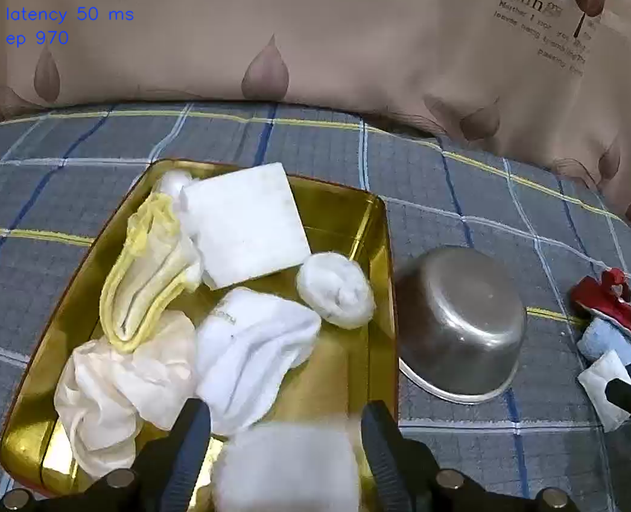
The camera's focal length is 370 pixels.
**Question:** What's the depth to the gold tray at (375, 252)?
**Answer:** 25.1 cm.

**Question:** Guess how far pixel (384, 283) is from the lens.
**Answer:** 22.3 cm.

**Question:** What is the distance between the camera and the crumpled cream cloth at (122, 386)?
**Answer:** 13.3 cm.

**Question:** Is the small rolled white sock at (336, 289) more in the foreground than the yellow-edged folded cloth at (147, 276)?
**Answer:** No.

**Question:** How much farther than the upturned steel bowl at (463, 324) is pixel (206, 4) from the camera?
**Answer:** 12.2 cm.

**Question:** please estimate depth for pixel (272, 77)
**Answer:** 40.6 cm.

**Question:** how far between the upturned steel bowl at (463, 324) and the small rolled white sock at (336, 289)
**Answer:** 8.2 cm.

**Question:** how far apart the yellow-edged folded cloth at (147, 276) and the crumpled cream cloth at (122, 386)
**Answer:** 5.5 cm.

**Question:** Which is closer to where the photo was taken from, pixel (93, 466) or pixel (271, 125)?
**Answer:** Pixel (93, 466).

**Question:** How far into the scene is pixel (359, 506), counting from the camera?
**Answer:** 12.1 cm.

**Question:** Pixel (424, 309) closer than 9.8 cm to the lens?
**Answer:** No.

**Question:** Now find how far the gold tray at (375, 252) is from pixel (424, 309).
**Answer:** 5.2 cm.

